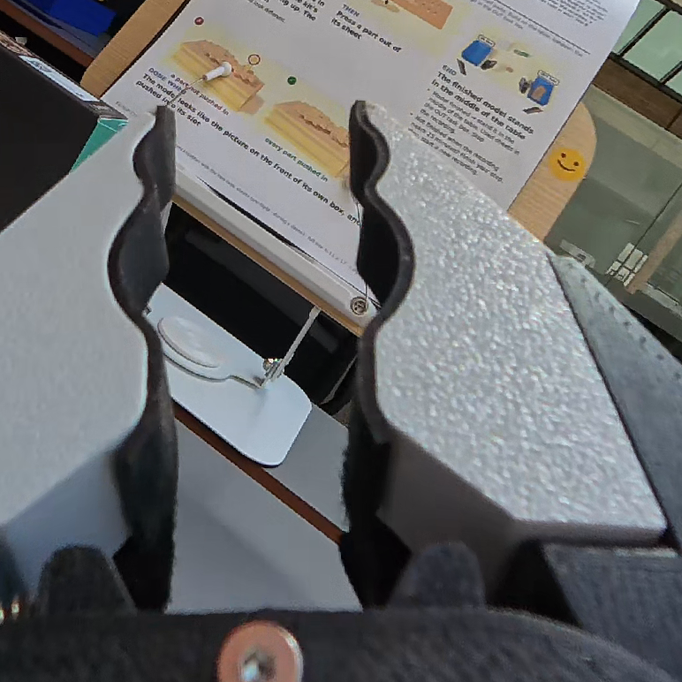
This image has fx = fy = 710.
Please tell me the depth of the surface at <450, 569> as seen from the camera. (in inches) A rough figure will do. About 3 inches.
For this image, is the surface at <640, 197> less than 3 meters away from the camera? No
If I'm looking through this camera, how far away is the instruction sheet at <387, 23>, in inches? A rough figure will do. About 20 inches.
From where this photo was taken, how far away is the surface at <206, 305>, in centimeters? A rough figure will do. Roughly 150 centimeters from the viewpoint.
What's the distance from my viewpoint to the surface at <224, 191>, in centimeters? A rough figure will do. It's roughly 48 centimeters from the lens.
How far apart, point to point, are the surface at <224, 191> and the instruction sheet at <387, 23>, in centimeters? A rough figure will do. My estimate is 18 centimeters.
